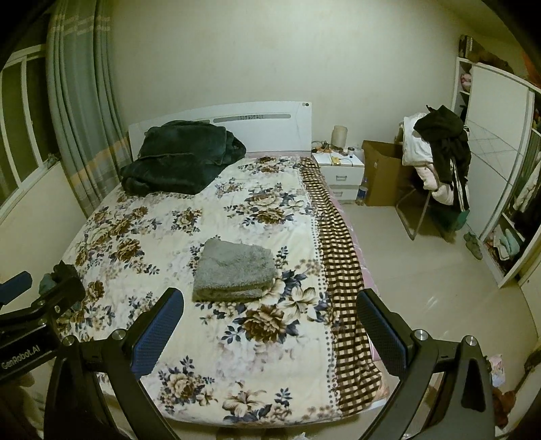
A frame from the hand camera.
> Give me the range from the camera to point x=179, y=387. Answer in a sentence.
The range from the camera to point x=179, y=387 is 0.47 m.
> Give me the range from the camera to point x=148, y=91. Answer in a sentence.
The range from the camera to point x=148, y=91 is 1.41 m.
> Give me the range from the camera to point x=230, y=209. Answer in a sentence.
The range from the camera to point x=230, y=209 is 1.13 m.
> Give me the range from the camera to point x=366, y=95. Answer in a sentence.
The range from the camera to point x=366, y=95 is 1.52 m.
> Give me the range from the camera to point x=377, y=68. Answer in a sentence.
The range from the camera to point x=377, y=68 is 1.32 m.
